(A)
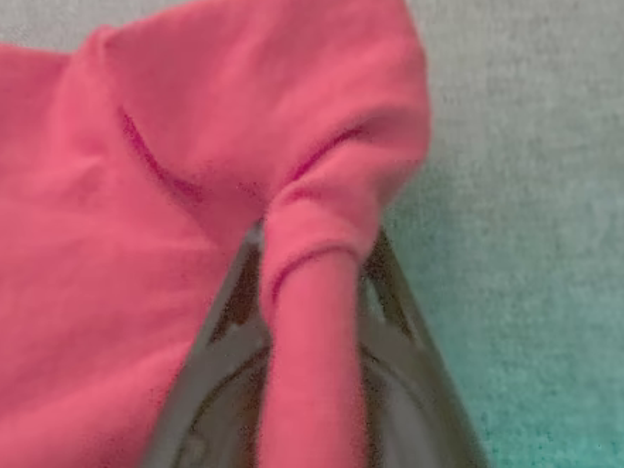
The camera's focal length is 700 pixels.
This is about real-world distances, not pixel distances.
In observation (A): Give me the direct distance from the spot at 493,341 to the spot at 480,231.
1.9 cm

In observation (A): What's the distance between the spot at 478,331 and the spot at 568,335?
1.3 cm

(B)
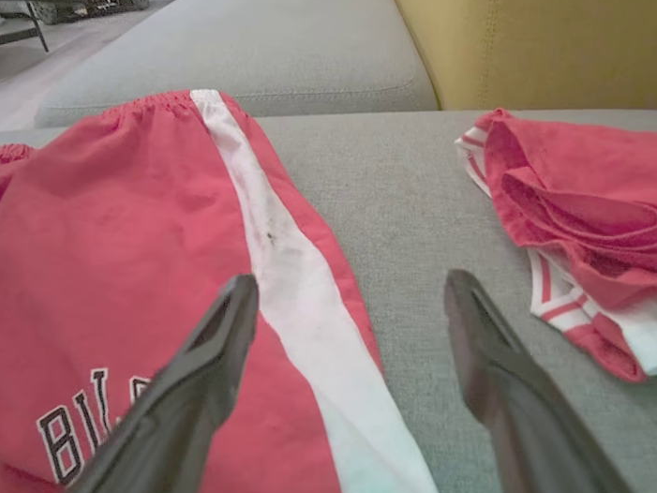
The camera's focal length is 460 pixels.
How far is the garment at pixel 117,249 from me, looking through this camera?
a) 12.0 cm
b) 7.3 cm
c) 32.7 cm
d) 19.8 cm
d) 19.8 cm

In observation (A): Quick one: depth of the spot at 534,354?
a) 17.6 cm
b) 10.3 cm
b) 10.3 cm

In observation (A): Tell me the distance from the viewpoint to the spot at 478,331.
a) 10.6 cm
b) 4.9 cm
a) 10.6 cm

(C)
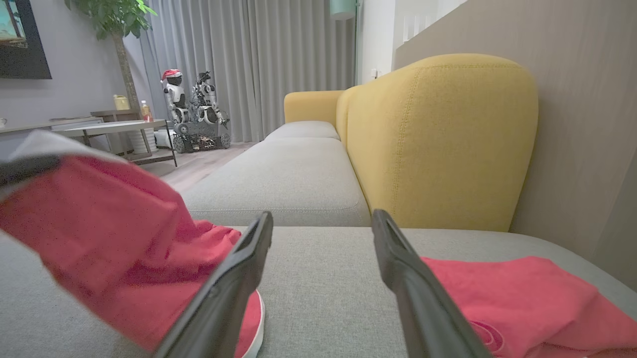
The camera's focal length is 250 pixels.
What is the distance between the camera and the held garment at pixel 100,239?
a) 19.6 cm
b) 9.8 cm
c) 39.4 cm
a) 19.6 cm

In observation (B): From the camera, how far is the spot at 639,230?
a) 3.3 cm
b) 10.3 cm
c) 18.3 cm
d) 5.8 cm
c) 18.3 cm

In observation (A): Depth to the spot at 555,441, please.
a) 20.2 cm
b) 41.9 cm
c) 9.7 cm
c) 9.7 cm

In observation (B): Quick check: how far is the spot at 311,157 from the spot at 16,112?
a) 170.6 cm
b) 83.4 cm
a) 170.6 cm

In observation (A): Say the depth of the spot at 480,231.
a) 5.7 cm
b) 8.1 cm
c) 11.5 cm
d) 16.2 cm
c) 11.5 cm

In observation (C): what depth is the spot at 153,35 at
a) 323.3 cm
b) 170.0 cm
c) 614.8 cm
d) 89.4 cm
a) 323.3 cm

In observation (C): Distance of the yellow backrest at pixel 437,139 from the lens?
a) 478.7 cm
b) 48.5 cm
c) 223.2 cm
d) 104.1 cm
b) 48.5 cm

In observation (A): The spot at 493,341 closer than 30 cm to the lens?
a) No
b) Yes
b) Yes

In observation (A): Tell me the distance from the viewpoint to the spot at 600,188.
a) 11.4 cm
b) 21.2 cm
a) 11.4 cm

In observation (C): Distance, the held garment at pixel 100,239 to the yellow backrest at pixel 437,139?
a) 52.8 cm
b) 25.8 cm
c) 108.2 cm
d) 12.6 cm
a) 52.8 cm

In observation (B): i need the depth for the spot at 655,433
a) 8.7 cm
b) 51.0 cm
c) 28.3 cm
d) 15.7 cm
d) 15.7 cm

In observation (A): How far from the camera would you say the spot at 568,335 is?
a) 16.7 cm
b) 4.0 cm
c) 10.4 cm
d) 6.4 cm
c) 10.4 cm

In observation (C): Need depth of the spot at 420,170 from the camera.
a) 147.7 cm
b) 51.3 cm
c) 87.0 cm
b) 51.3 cm

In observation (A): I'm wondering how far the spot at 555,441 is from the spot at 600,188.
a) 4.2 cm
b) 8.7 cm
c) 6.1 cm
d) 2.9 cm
a) 4.2 cm

